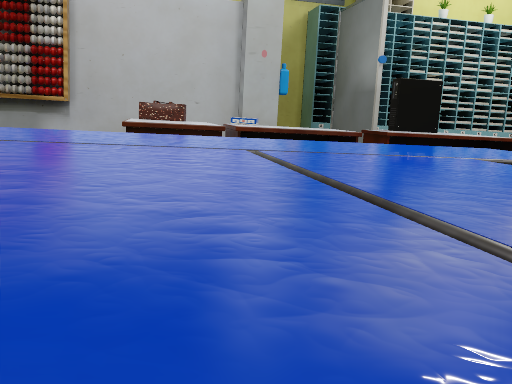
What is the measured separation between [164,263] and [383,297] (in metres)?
0.067

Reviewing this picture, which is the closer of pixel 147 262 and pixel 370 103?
pixel 147 262

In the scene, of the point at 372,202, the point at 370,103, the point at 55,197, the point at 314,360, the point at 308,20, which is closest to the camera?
the point at 314,360

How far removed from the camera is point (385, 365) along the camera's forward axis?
3.76 inches

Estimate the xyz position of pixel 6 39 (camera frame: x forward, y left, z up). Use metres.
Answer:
(2.363, 1.226, 0.750)

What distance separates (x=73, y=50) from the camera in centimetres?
248.6

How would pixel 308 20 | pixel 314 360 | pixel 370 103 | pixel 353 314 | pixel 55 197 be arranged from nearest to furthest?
1. pixel 314 360
2. pixel 353 314
3. pixel 55 197
4. pixel 370 103
5. pixel 308 20

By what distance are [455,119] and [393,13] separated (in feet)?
3.537

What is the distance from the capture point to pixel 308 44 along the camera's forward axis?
13.369 feet

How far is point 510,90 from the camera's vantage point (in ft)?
14.815

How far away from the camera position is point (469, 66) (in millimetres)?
4330

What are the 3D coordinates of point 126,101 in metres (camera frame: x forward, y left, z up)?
(2.582, 0.696, 0.486)

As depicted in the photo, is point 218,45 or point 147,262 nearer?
point 147,262

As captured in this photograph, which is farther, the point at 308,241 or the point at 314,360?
the point at 308,241

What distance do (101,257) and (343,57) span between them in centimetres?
377.6

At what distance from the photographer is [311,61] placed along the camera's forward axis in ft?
13.091

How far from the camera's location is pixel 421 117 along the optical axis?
120.50 inches

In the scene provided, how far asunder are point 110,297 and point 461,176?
16.60 inches

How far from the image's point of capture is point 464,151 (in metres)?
0.954

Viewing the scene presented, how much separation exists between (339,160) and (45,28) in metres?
2.278

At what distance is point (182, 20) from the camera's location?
8.447ft

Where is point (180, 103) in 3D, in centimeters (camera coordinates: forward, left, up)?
(264.4, 41.5, 48.7)

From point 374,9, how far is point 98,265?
340.3cm
